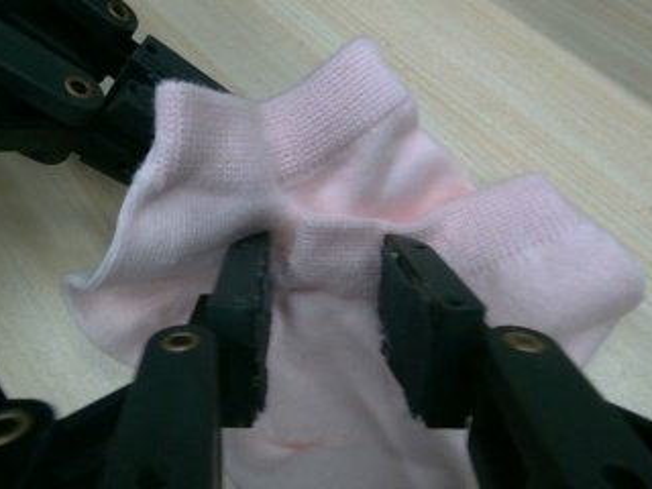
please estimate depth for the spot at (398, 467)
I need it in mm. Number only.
105

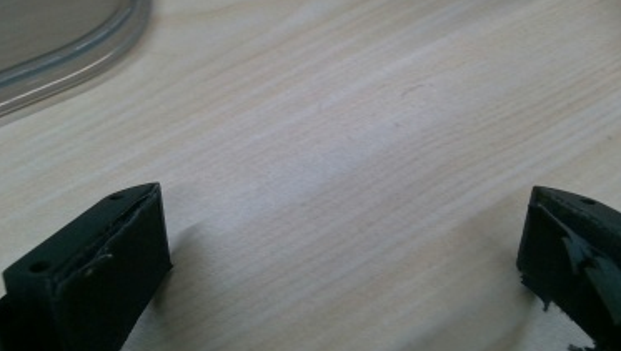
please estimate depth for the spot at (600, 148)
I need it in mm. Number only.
112

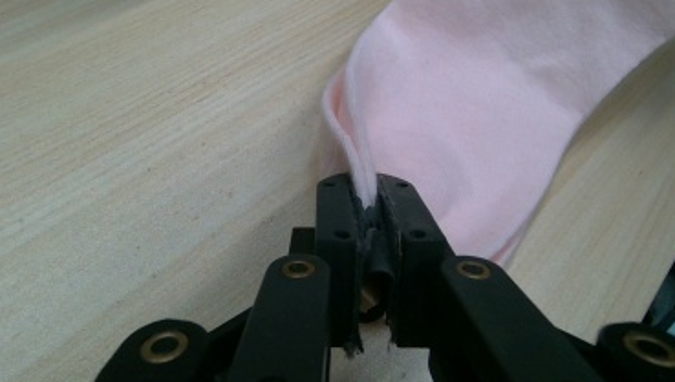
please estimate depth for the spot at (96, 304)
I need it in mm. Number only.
98

